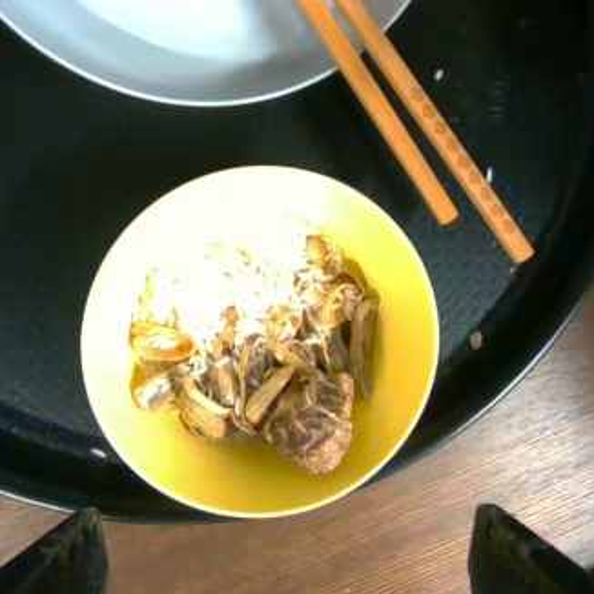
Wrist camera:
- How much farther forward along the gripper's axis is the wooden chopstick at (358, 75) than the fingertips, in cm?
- approx. 15.2 cm
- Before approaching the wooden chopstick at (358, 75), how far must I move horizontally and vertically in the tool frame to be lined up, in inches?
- right 0.9 in / up 2.4 in
